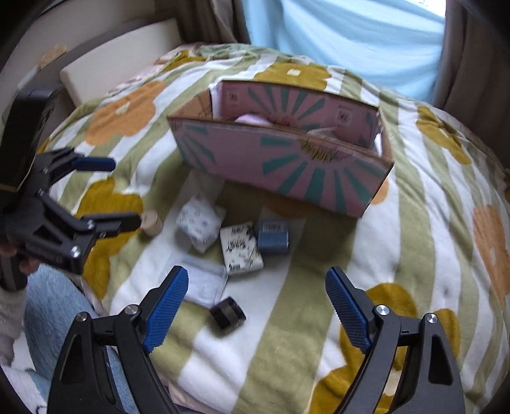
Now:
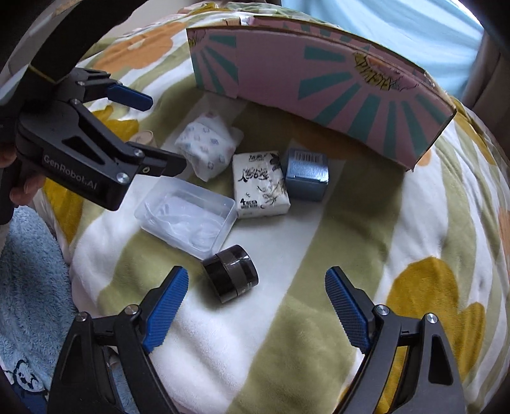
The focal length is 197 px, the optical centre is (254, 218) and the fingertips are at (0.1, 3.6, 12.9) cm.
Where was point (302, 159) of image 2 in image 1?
[269, 229]
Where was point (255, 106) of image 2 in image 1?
[231, 183]
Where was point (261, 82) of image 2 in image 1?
[233, 165]
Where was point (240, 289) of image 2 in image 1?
[234, 324]
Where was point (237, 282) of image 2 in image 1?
[232, 320]
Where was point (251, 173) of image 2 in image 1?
[234, 243]
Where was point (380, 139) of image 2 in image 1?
[331, 199]
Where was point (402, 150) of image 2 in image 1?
[351, 204]
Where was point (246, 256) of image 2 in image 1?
[235, 304]
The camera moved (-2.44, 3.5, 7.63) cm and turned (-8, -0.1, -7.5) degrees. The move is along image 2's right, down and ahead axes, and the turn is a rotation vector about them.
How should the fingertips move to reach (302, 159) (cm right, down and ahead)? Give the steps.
Match in image 1: (269, 229)
Lens distortion: too large to triangulate
Estimated depth ≈ 16.6 cm
Right of the camera ≈ 4.2 cm
Down from the camera ≈ -5.2 cm
From the fingertips = (right, down, depth) - fingertips = (4.2, -5.2, 16.6) - (0.1, 3.6, 12.9) = (4.1, -8.8, 3.7) cm
Is that point where the fingertips would close? no
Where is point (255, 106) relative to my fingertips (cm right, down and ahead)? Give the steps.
Match in image 1: (231, 183)
Lens distortion: too large to triangulate
Estimated depth ≈ 21.7 cm
Right of the camera ≈ 0.0 cm
Down from the camera ≈ -13.9 cm
From the fingertips = (right, down, depth) - fingertips = (0.0, -13.9, 21.7) - (0.1, 3.6, 12.9) = (-0.1, -17.5, 8.8) cm
Is that point where the fingertips would close? no
